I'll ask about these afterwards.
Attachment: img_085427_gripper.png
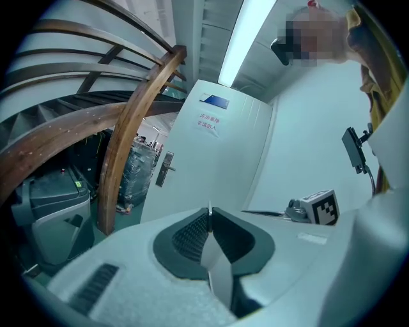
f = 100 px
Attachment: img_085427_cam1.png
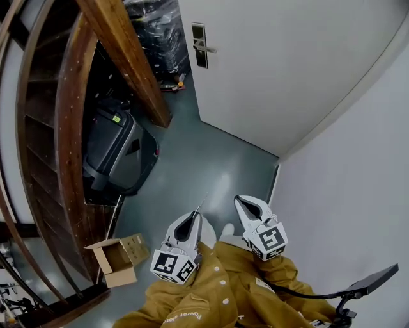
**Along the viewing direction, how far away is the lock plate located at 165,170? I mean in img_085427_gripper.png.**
I'd say 0.828 metres.

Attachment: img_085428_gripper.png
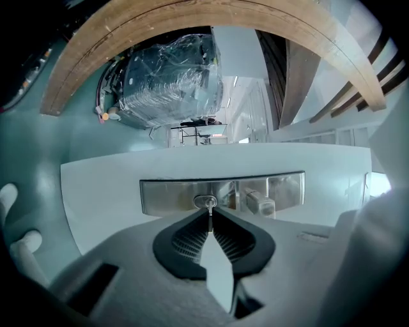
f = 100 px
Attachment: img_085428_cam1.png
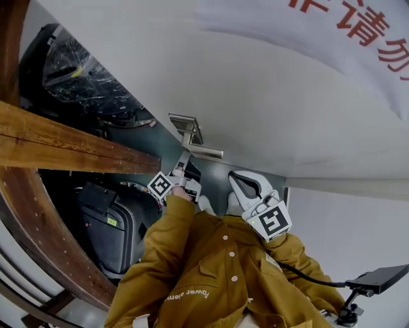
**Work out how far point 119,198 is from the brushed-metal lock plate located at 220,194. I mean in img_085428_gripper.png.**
Approximately 0.193 metres.

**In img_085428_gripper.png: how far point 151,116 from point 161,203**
0.970 metres or so.

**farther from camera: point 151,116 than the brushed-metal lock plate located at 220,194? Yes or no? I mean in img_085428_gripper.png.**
yes

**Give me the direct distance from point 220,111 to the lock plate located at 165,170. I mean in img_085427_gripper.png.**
About 0.750 metres, straight-line.

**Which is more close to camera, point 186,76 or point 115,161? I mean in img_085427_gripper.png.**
Point 115,161, it seems.

